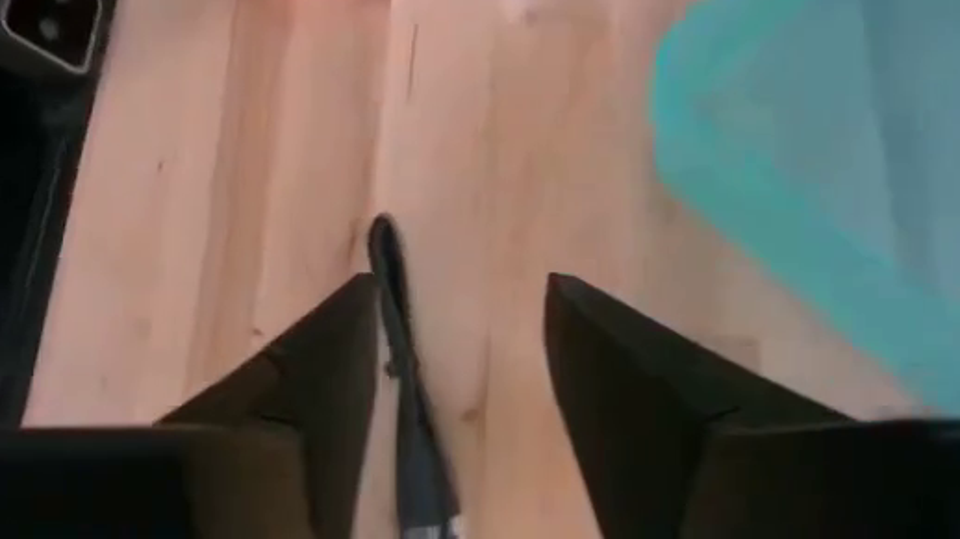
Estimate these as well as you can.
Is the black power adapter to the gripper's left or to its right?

left

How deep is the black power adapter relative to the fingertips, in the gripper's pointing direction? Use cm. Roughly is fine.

17

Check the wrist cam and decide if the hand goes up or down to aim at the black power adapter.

up

